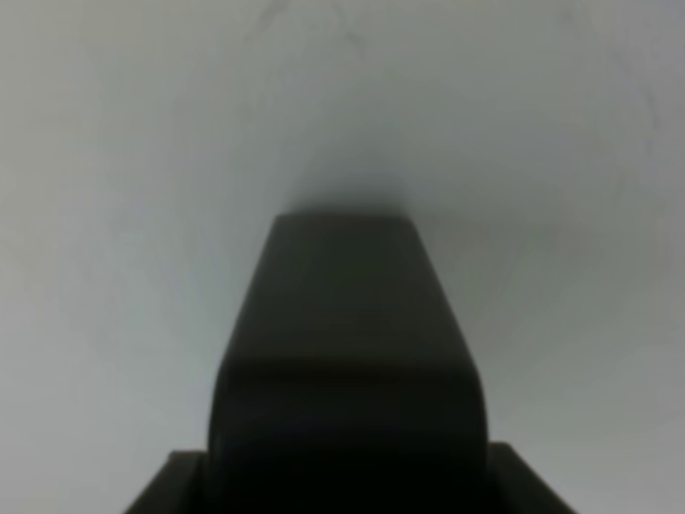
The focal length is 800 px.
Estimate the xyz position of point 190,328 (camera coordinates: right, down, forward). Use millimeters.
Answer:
(-40, 19, 208)

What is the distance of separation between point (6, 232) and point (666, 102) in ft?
0.539

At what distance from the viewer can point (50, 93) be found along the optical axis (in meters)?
0.194

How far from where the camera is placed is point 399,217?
0.665ft

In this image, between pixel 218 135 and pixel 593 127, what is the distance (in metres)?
0.091

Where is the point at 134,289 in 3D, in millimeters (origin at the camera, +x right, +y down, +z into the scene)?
(-53, 8, 205)

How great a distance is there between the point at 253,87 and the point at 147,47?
0.086ft

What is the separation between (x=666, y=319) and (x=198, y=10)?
14.0 centimetres

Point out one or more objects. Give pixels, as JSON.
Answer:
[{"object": "bottle", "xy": [347, 362]}]

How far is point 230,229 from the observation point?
202mm

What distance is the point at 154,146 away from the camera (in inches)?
7.78

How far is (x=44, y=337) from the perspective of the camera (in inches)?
8.15

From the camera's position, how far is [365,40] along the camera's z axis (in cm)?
19.4

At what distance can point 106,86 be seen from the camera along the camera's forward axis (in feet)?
0.637

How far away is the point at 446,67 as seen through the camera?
195mm
